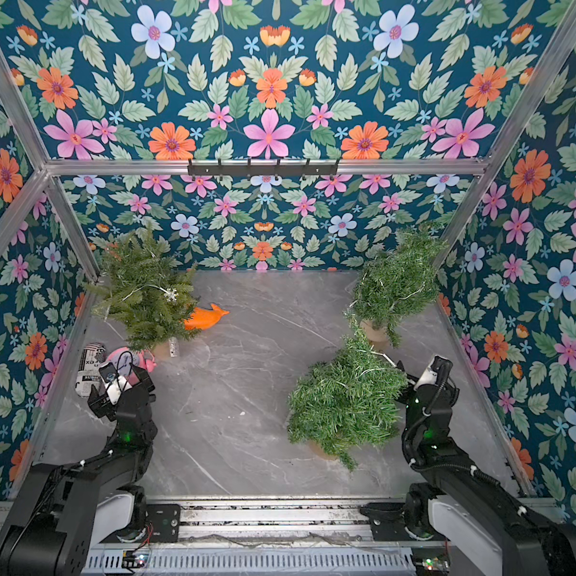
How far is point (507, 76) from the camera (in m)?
0.795
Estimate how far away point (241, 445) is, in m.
0.863
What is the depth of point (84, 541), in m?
0.444
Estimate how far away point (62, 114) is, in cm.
85.3
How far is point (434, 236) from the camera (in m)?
1.150
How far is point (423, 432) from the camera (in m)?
0.661
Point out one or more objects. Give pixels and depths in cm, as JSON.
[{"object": "black hook rail", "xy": [193, 170], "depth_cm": 93.3}, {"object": "orange plush toy", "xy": [201, 318], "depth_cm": 106.0}]
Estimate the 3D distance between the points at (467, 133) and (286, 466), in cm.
95.1
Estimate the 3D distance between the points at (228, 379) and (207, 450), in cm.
19.2
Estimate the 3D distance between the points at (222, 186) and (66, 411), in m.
0.746
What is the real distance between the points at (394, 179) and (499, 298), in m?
0.431
